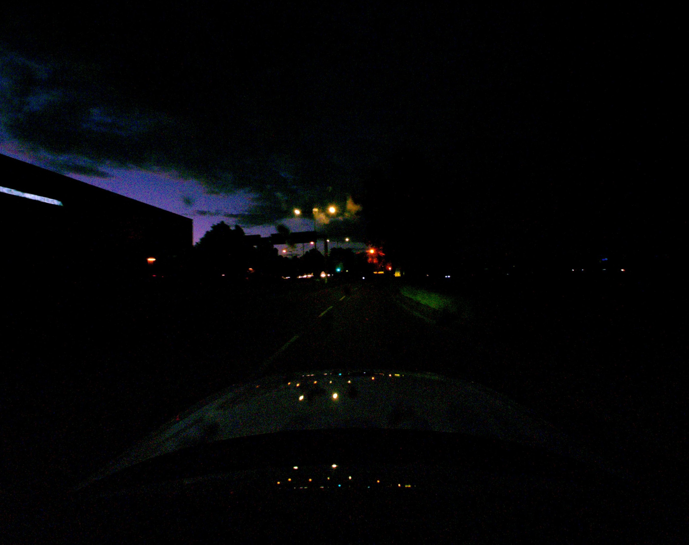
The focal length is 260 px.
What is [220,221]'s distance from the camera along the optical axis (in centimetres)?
5790

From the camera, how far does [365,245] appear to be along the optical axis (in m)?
34.2

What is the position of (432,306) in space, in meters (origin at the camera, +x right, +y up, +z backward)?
(3.03, -1.27, -9.40)

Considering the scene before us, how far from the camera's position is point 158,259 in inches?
2049

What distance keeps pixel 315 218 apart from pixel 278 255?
4781 centimetres

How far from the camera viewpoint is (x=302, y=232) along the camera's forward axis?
1502 inches

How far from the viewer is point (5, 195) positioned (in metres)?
29.1

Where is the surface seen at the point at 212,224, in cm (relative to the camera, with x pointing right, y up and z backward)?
(-3017, 1009, -5683)

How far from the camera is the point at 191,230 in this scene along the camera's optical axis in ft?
202

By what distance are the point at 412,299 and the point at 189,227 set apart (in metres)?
64.7

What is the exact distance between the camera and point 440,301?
28.3 feet

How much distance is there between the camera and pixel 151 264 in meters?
42.8

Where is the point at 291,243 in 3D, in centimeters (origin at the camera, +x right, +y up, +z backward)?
(-854, 405, -3820)

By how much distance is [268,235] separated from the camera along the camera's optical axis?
3754cm

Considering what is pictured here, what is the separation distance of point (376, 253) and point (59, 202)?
42.6 m

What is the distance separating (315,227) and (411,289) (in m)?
17.0
